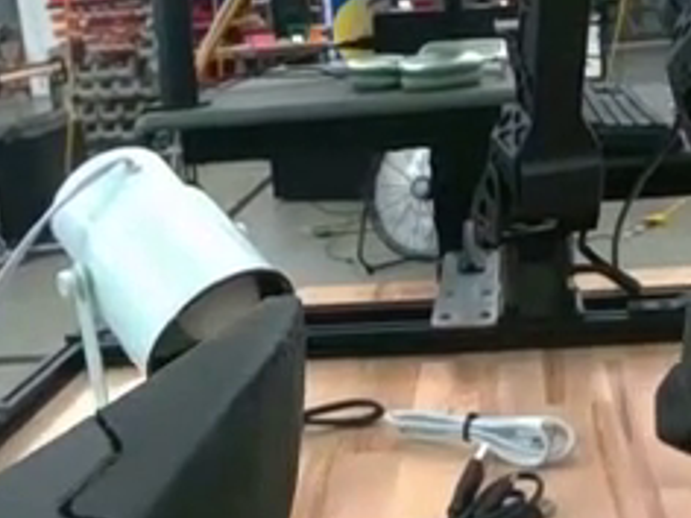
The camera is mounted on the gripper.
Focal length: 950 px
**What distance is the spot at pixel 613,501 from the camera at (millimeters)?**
510

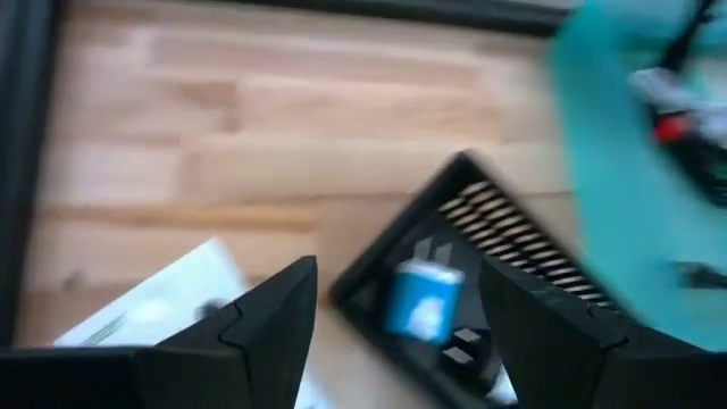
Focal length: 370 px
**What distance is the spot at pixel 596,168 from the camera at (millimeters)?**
331

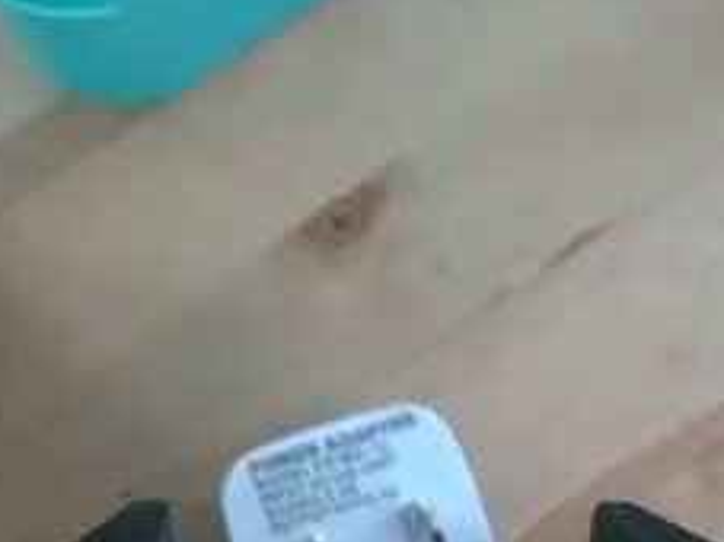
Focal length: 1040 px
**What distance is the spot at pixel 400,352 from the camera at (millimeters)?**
224

